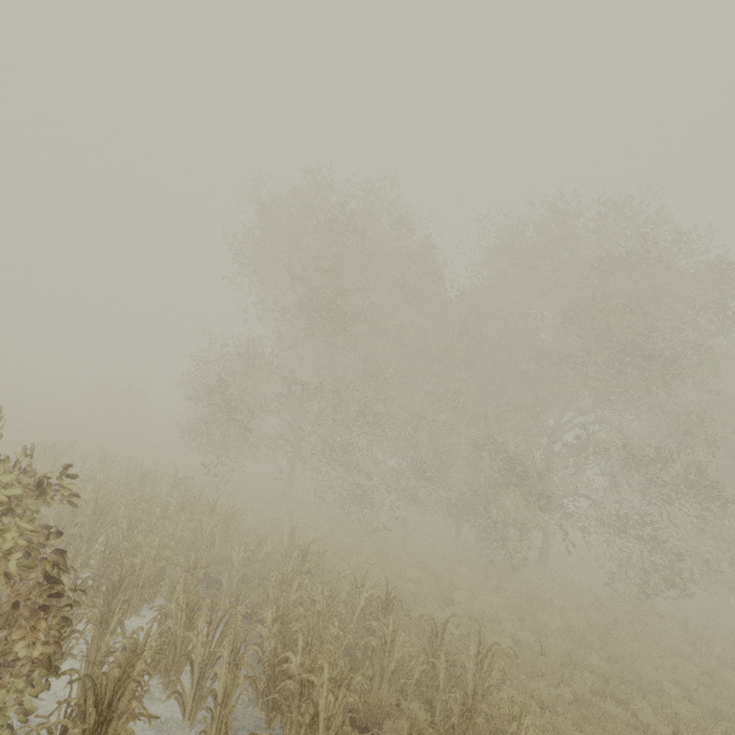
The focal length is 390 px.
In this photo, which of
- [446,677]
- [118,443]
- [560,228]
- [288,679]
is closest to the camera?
[288,679]

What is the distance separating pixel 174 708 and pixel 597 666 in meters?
10.1

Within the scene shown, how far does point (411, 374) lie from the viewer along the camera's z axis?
2104 centimetres

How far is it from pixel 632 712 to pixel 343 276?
1708cm

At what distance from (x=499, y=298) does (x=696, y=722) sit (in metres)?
16.9

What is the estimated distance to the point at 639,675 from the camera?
1043cm

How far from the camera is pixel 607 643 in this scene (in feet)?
41.4

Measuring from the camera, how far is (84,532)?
9.56m

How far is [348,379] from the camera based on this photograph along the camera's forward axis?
19.9 meters

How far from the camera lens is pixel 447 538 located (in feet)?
68.6

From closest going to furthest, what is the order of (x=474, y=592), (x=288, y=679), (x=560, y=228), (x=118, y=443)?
(x=288, y=679) → (x=474, y=592) → (x=560, y=228) → (x=118, y=443)

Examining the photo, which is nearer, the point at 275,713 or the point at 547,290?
the point at 275,713

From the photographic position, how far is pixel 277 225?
63.8 ft

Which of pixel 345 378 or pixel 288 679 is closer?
pixel 288 679

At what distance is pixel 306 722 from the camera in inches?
225

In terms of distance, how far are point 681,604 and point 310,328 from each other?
2143cm

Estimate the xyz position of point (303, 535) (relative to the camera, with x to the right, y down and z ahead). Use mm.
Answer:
(-2519, 6611, 15371)

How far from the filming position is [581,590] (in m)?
16.3

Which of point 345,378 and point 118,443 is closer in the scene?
point 345,378

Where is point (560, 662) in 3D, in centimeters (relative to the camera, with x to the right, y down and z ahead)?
(487, 745, 986)

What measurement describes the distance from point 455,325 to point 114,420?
31455 mm

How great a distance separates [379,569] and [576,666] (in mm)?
6184
